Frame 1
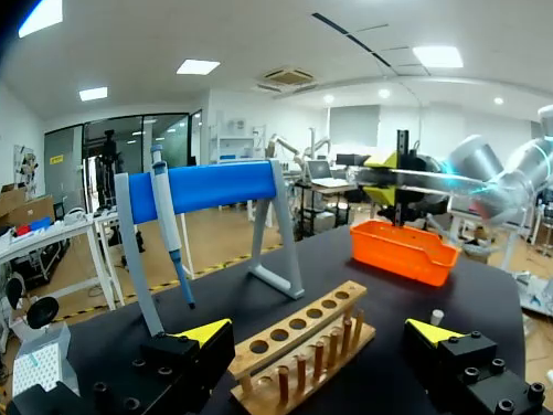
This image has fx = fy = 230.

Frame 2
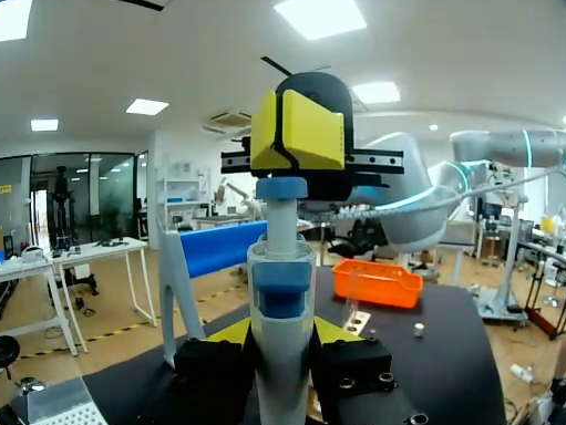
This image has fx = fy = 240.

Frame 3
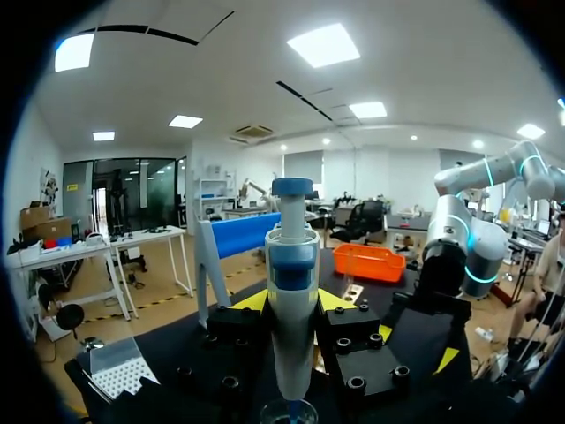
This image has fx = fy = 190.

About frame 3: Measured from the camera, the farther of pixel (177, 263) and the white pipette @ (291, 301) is pixel (177, 263).
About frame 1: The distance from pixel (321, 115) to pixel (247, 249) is 513 centimetres.
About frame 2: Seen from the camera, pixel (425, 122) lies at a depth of 352 centimetres.
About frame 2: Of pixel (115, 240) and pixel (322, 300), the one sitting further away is pixel (115, 240).
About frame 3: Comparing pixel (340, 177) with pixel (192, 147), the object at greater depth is pixel (340, 177).
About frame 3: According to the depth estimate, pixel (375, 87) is 197 centimetres from the camera.
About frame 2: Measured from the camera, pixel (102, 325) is 147 centimetres away.
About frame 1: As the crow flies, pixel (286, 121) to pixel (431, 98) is 344 centimetres.
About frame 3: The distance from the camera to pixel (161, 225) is 471 centimetres.
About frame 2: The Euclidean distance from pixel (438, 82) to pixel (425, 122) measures 148 centimetres.
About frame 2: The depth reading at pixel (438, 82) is 218 centimetres.
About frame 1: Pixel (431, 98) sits 367 centimetres from the camera.
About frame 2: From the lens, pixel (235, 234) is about 41 centimetres away.
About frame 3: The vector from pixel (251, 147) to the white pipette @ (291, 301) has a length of 570 centimetres.
